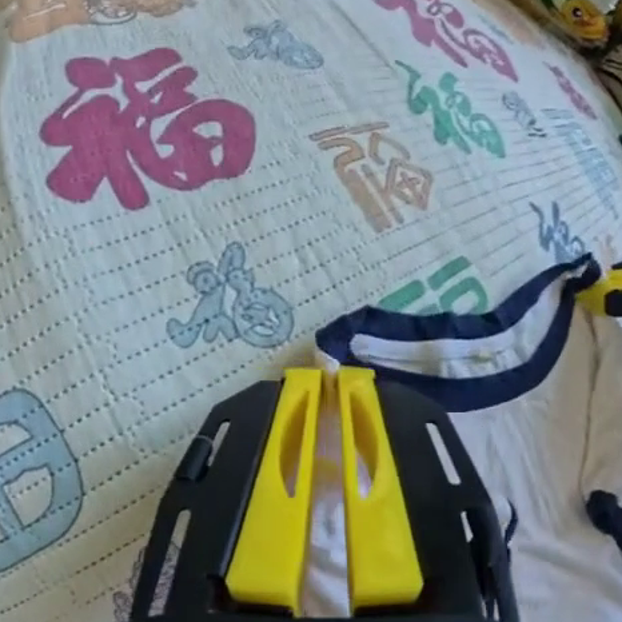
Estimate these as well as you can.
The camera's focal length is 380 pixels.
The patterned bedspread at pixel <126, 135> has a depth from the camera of 168 mm.
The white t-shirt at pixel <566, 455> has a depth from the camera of 198 mm.
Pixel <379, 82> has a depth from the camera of 243 mm.
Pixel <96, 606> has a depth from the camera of 101 mm.
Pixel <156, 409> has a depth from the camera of 136 mm.
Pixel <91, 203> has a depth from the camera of 151 mm.
